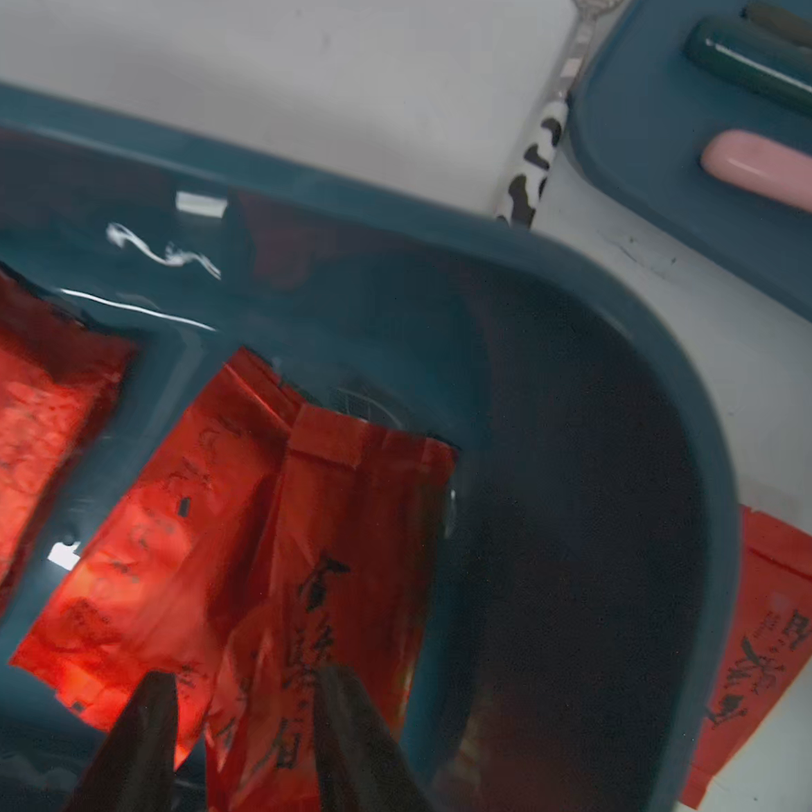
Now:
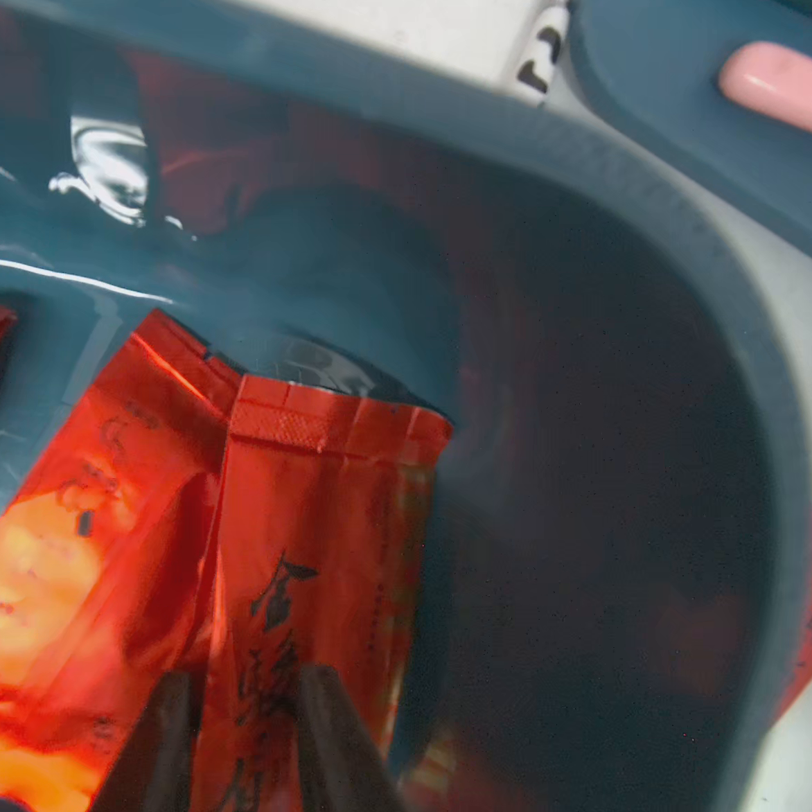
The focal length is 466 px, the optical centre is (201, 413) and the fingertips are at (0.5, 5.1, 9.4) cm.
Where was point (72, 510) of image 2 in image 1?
[175, 496]
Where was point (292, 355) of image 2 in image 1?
[345, 385]
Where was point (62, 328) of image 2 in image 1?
[155, 355]
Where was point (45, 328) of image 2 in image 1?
[153, 356]
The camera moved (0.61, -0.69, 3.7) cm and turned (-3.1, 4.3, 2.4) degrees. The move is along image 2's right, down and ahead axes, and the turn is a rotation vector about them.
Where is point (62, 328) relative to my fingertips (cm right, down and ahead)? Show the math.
Same point in image 1: (155, 355)
Lens distortion: small
Without the rotation = (155, 355) rotated by (3.1, -4.3, -2.4) degrees = (116, 331)
Parallax in x = 116 − 62 = 54 px
Pixels from centre = 116 − 201 = -85 px
Depth = (focal length × move right − pixels from centre × move ahead) / parallax = (466 × 0.61 − (-85) × 3.7) / 54 = (284.26 − (-314.5)) / 54 = 598.76 / 54 = 11.1 cm
Right of the camera = (x − centre x) × depth / focal length = (62 − 201) × 11.1 / 466 = -3.3 cm
Down from the camera = (y − centre y) × depth / focal length = (328 − 413) × 11.1 / 466 = -2.0 cm
Offset = (right, down, depth) − fingertips = (-3.3, -2.0, 11.1) − (0.5, 5.1, 9.4) = (-3.8, -7.1, 1.7) cm
Would the fingertips close on that exact spot? no
